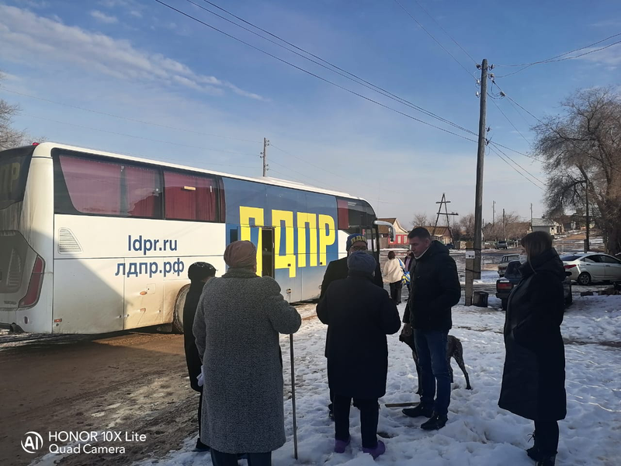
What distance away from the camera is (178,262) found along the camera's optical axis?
931cm

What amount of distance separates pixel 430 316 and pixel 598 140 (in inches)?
1273

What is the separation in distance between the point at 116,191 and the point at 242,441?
666 cm

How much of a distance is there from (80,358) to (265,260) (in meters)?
5.09

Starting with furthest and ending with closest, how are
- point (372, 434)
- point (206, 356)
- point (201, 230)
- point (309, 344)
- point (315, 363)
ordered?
point (201, 230)
point (309, 344)
point (315, 363)
point (372, 434)
point (206, 356)

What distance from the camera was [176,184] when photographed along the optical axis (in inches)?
369

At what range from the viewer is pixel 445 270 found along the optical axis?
162 inches

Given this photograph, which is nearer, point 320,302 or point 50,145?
point 320,302

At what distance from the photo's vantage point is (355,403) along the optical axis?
3766 millimetres

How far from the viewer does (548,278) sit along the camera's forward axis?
3.39 meters

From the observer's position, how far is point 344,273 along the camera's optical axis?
4.67 metres

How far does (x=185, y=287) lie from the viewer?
9.39 metres

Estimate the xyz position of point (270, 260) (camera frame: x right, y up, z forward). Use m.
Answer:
(-1.07, -0.73, 11.74)

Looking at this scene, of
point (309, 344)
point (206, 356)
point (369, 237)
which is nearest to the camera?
point (206, 356)

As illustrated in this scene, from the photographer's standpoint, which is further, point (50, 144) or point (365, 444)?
point (50, 144)

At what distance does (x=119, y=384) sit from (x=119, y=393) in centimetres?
41

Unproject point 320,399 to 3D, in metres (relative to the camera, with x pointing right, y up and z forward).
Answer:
(0.12, -1.91, 5.06)

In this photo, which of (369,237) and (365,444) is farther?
(369,237)

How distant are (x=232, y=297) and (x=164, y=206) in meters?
6.85

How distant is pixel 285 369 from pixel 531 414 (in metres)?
3.73

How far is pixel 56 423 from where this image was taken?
4.86 metres

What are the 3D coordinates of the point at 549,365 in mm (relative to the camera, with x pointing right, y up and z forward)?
(1856, -1026, 3414)

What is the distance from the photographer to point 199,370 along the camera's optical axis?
12.3 feet
